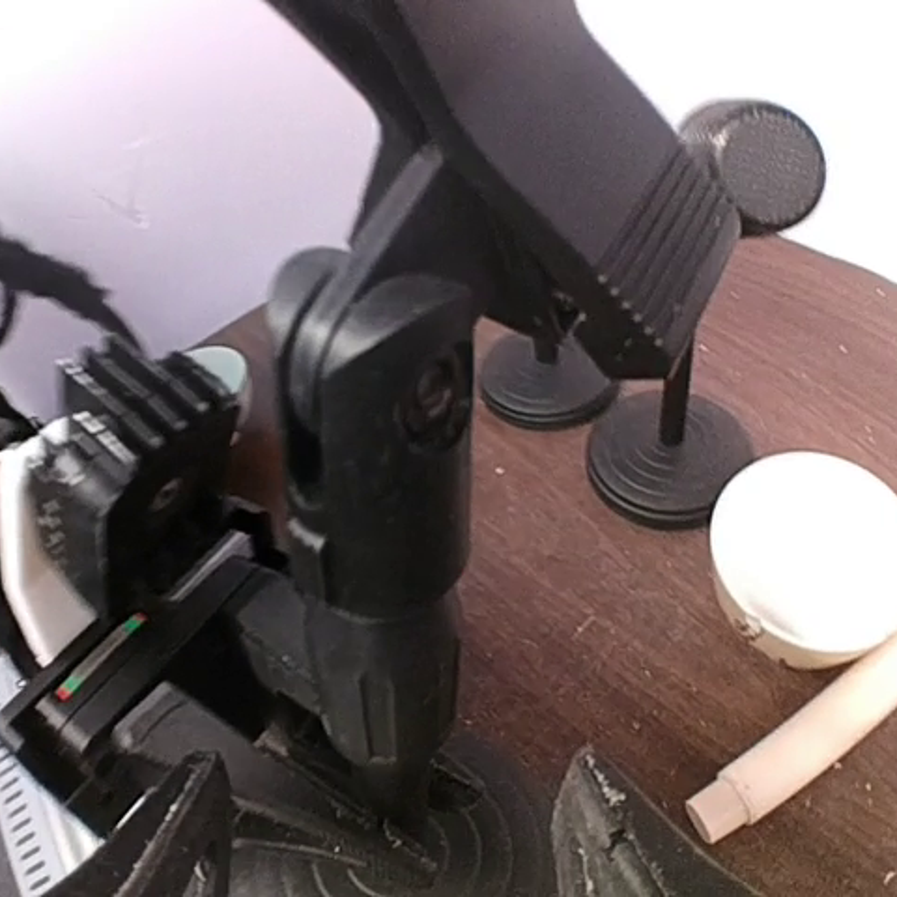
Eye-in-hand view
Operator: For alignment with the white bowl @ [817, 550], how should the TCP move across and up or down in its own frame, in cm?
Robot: 24.0 right, then 8.4 down
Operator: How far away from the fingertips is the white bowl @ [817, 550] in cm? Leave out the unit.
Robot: 31.3
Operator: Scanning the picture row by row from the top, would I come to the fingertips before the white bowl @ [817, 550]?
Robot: no
